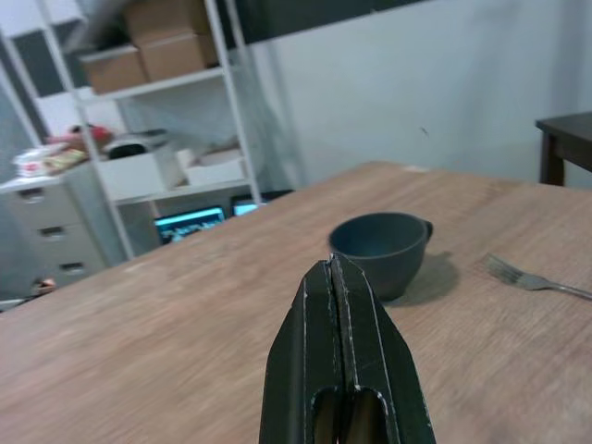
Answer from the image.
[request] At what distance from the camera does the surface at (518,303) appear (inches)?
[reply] In this image, the depth of the surface at (518,303) is roughly 12.7 in.
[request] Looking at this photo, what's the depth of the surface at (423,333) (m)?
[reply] The z-distance from the camera to the surface at (423,333) is 0.314 m.
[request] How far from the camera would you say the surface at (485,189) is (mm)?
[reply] From the lens, the surface at (485,189) is about 548 mm away.
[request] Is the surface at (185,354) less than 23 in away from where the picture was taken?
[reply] yes
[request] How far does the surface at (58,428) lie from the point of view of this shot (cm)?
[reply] In camera coordinates, the surface at (58,428) has a depth of 30.3 cm.
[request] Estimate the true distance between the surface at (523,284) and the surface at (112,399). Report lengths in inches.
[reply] The distance from the surface at (523,284) to the surface at (112,399) is 15.1 in.
